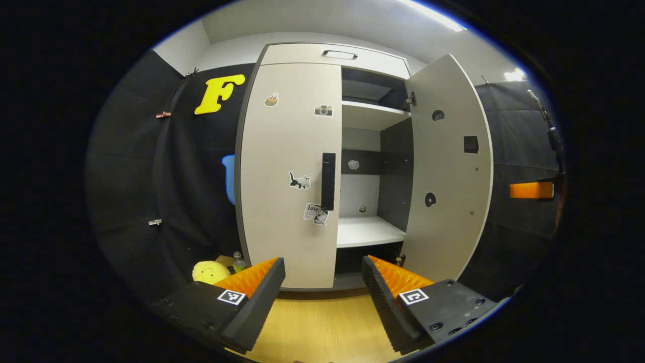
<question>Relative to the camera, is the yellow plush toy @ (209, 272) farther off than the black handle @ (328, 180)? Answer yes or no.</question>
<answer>Yes</answer>
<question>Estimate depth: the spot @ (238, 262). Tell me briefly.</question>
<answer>Close to 533 mm.</answer>
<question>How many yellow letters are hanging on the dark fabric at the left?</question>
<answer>Just one</answer>
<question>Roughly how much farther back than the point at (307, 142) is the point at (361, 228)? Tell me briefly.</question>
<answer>Just about 192 mm.</answer>
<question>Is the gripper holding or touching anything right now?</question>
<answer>No, the gripper's jaws are open and empty.</answer>
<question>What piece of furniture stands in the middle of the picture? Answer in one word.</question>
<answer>Cabinet</answer>
